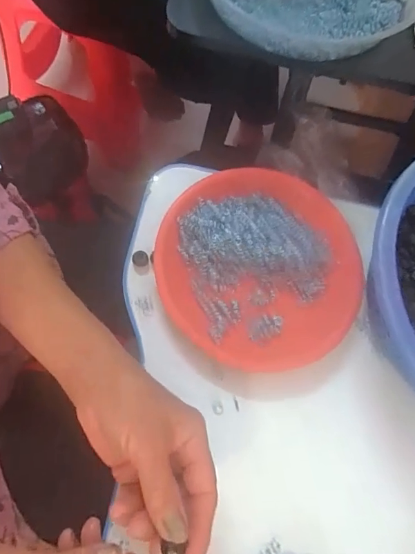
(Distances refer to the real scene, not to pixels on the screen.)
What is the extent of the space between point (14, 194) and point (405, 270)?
354 millimetres

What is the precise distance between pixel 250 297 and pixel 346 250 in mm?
105

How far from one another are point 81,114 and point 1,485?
0.859 metres

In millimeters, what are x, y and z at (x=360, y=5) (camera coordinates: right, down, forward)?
(148, -267, 408)

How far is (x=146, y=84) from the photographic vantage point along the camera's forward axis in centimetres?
96.7

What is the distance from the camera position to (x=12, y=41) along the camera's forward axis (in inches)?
32.42

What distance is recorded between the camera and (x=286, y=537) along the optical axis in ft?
1.280

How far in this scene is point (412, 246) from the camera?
409mm

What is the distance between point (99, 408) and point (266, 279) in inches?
8.11

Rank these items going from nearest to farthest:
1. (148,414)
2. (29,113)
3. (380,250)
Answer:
(148,414) < (380,250) < (29,113)

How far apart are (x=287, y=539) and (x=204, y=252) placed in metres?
0.247

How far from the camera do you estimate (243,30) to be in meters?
0.387

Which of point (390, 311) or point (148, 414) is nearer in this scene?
point (148, 414)

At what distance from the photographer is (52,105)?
2.699 ft

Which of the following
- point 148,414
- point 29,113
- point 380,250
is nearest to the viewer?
point 148,414

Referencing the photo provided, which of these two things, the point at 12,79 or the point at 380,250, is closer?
the point at 380,250

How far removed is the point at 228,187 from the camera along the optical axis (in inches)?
17.50

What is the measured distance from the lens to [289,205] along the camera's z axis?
45.1cm

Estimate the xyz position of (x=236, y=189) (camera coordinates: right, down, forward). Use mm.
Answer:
(29, -94, 446)

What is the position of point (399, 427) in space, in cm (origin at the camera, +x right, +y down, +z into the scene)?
(17.3, 13.2, 43.7)

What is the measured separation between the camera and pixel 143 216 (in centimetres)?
44.5

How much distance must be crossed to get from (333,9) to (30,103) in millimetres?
640
